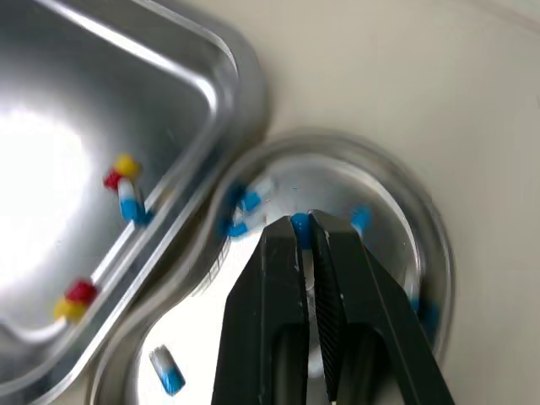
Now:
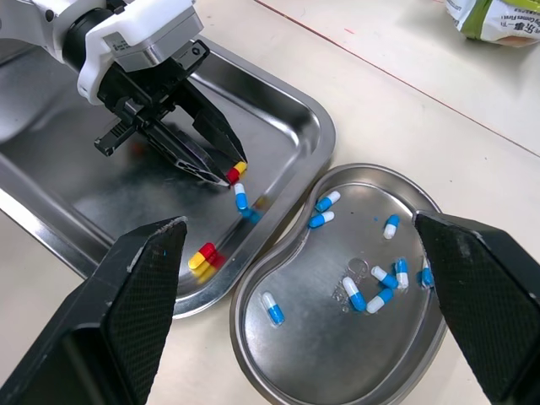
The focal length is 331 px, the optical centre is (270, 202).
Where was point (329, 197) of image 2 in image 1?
[257, 188]
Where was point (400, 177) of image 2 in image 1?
[369, 143]
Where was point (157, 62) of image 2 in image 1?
out of view
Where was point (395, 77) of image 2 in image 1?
out of view
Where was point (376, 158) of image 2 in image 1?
[342, 104]
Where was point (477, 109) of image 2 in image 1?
out of view
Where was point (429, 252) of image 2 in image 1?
on the gripper
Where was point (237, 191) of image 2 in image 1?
[121, 190]
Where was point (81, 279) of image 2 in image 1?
out of view
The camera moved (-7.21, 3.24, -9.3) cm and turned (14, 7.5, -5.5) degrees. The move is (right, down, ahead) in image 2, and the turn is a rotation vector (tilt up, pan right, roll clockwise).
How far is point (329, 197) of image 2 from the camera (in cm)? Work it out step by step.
Match in image 1: (257, 188)
Lens distortion: small
With the camera's turn undone = (257, 188) rotated by (-14, -7.5, 5.5) degrees = (210, 267)
Parallax in x = 210 − 329 = -119 px
Pixels from centre = 210 − 270 = -60 px
Depth = (focal length × move right − pixels from centre × move ahead) ÷ parallax = (331 × (-7.21) − (-60) × (-9.3)) ÷ (-119) = (-2386.51 − 558) ÷ (-119) = -2944.51 ÷ (-119) = 24.7 cm
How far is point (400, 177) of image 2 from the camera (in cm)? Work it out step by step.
Match in image 1: (369, 143)
Lens distortion: small
With the camera's turn undone = (369, 143) rotated by (-14, -7.5, 5.5) degrees = (324, 232)
Parallax in x = 324 − 400 = -76 px
Pixels from centre = 324 − 270 = 54 px
Depth = (focal length × move right − pixels from centre × move ahead) ÷ parallax = (331 × (-7.21) − 54 × (-9.3)) ÷ (-76) = (-2386.51 − (-502.2)) ÷ (-76) = -1884.31 ÷ (-76) = 24.8 cm
